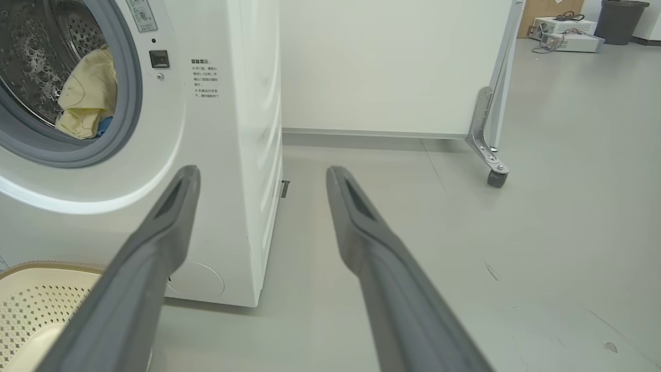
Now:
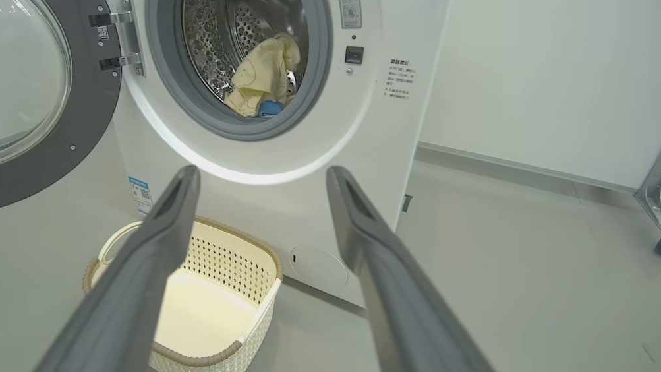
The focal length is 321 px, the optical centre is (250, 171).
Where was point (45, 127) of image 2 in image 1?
out of view
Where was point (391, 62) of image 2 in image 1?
[192, 62]
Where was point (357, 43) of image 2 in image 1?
[158, 46]
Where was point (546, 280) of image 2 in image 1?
[406, 232]
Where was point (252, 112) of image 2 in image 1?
[88, 133]
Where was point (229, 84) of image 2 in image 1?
[58, 106]
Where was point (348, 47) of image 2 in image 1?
[151, 52]
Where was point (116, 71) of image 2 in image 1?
out of view
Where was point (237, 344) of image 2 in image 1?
out of view
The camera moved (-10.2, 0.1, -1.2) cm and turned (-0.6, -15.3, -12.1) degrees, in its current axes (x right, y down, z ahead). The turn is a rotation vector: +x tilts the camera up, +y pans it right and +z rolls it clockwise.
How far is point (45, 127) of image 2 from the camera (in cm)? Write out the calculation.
In image 1: out of view, so can't triangulate
Estimated depth ~ 48.2 cm
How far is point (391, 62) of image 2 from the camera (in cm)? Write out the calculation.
In image 1: (192, 62)
Lens distortion: small
With the camera's turn undone = (192, 62) rotated by (0.6, 15.3, 12.1) degrees = (302, 58)
Disparity in x = 302 - 391 = -89 px
Pixels from centre = 302 - 250 = 52 px
Depth = (focal length * move right - pixels from centre * move ahead) / disparity = (321 * (-10.2) - 52 * (-1.2)) / (-89) = (-3274.2 - (-62.4)) / (-89) = -3211.8 / (-89) = 36.1 cm
